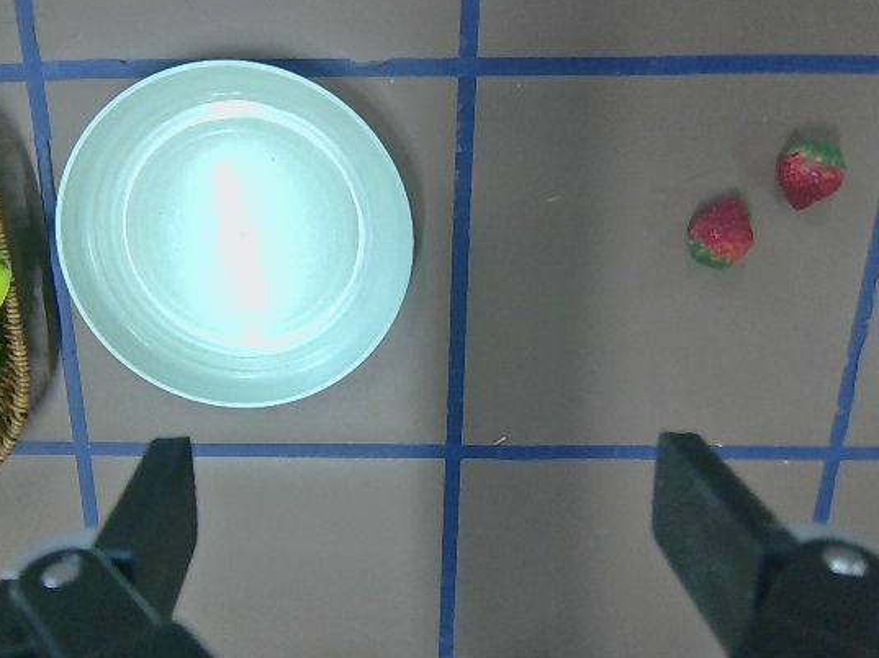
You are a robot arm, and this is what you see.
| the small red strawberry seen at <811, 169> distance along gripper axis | 26.2 cm |
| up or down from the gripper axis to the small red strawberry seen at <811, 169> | up |
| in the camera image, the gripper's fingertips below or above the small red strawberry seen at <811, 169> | below |
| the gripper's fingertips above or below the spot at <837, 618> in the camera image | above |
